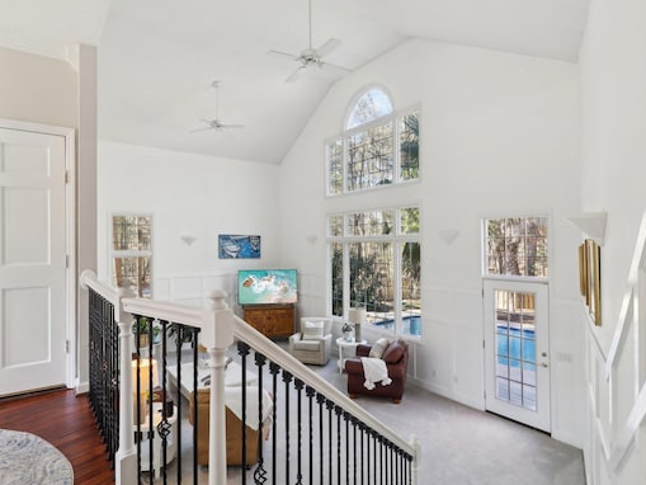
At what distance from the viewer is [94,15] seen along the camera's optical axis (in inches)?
102

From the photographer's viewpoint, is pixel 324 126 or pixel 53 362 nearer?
pixel 53 362

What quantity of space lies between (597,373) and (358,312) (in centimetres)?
420

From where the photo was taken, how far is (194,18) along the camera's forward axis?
17.7 feet

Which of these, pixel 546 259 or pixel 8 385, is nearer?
pixel 8 385

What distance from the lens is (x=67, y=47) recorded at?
9.43 ft

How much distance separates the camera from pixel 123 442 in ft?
5.54

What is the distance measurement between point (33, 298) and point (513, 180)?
17.0 feet

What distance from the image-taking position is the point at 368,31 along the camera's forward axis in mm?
6065

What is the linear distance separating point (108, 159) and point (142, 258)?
1.98m

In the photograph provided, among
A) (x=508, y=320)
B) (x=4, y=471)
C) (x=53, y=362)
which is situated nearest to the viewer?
(x=4, y=471)

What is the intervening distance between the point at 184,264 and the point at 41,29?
222 inches

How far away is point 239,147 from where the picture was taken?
333 inches

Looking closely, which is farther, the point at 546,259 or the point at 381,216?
the point at 381,216

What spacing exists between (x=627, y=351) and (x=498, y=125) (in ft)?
13.4

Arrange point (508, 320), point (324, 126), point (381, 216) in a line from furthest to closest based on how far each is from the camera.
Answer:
point (324, 126) → point (381, 216) → point (508, 320)

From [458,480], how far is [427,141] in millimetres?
4471

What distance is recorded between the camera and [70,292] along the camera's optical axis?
289cm

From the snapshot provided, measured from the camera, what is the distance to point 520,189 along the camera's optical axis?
4.82m

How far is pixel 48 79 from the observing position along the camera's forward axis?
9.39 ft

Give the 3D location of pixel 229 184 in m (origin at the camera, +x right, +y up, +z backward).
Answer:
(-2.17, 1.32, -8.63)

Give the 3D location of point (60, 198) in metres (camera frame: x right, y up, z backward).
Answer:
(-2.05, 0.34, -2.87)

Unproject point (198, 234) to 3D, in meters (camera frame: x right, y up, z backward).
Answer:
(-2.70, 0.18, -8.09)
